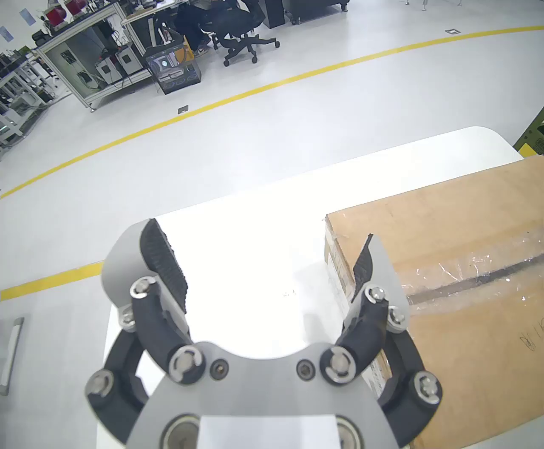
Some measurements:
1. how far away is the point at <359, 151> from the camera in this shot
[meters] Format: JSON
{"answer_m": 1.290}
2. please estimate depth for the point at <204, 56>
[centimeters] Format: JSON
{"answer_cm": 256.3}
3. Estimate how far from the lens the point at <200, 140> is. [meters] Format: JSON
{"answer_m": 1.711}
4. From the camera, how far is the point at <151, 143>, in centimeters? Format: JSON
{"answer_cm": 186.1}
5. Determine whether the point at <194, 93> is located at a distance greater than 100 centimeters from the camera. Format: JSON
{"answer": true}
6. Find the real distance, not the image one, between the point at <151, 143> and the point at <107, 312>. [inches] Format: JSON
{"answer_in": 58.1}
